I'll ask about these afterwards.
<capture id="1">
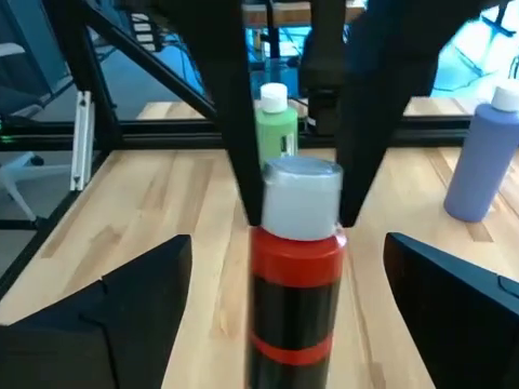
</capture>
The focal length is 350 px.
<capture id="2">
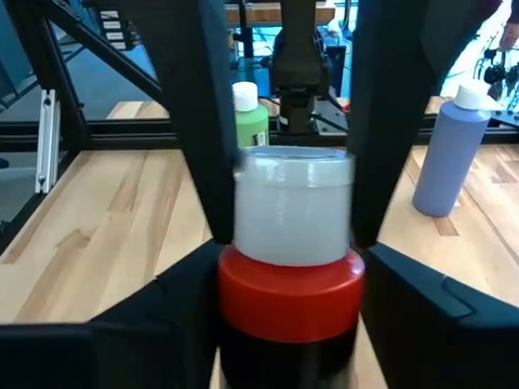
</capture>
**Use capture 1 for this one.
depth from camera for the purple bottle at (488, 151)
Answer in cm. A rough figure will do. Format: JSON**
{"estimate_cm": 37}

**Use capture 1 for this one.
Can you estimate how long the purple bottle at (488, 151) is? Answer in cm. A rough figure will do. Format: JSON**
{"estimate_cm": 16}

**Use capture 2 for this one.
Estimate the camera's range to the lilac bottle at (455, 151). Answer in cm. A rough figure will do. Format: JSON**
{"estimate_cm": 38}

